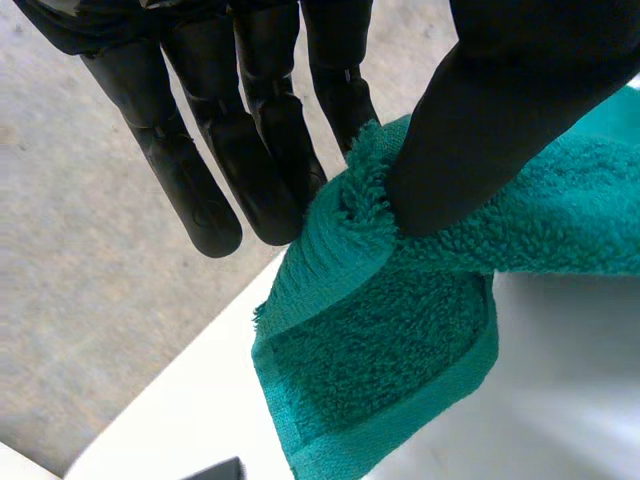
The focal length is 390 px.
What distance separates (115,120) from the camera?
0.59 m

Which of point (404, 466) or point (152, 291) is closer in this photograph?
point (404, 466)

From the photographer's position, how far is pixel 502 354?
0.685 feet

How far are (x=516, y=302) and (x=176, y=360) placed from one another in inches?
21.97

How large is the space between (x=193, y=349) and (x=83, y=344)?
0.17 metres

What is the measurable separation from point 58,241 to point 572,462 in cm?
65.1

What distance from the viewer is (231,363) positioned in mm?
452

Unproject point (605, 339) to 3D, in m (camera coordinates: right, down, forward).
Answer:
(0.129, 0.044, 0.176)

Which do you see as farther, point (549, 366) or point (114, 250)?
point (114, 250)

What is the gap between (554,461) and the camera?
15.7 centimetres

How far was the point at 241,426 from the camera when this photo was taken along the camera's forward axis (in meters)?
0.33

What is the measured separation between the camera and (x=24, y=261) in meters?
0.56

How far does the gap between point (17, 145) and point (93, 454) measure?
456 mm

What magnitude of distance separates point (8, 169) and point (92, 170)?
104 mm

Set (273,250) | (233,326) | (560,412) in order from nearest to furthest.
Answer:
(560,412) → (233,326) → (273,250)

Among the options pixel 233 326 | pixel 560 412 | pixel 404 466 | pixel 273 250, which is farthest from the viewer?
pixel 273 250

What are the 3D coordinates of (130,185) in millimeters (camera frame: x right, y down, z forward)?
(-293, -89, 602)

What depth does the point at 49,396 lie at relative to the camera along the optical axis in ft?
1.94

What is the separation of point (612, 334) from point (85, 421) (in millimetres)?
705

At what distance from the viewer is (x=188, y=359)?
59.4 cm

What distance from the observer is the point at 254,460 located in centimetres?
28.3

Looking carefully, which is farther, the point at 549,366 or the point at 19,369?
the point at 19,369

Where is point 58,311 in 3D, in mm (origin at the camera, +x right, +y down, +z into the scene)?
(-394, 102, 584)
